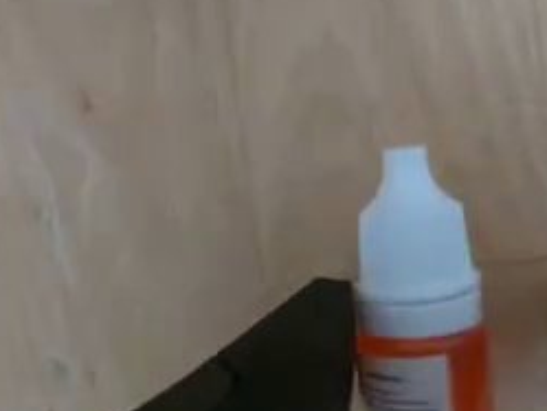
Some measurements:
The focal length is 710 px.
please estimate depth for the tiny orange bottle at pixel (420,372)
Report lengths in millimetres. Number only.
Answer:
88
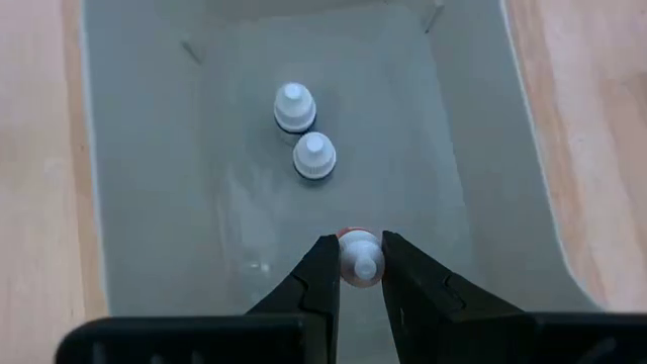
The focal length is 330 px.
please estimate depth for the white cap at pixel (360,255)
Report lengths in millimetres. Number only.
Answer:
93
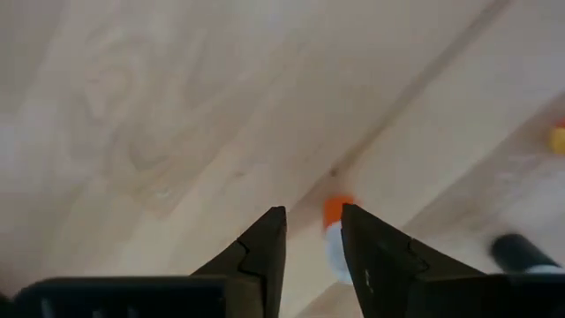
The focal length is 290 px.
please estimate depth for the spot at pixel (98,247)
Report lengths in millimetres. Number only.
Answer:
180
